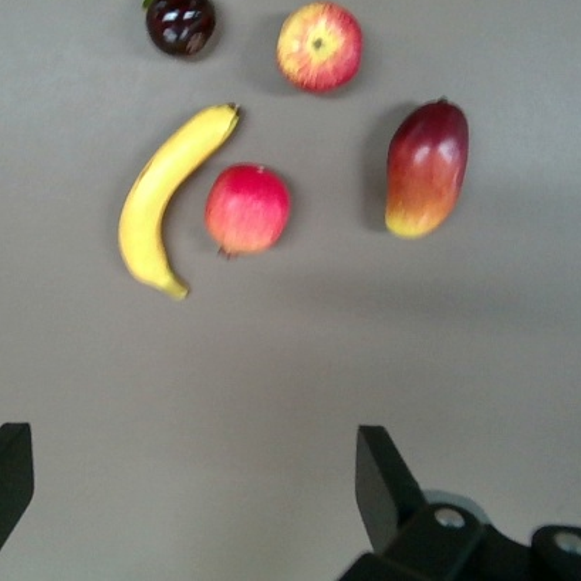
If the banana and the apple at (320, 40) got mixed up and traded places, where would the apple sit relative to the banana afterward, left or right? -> left
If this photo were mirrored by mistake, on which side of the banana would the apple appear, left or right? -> left
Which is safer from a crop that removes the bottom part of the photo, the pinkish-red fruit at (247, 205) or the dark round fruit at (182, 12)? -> the dark round fruit
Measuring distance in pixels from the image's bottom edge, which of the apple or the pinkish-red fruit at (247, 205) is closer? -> the pinkish-red fruit
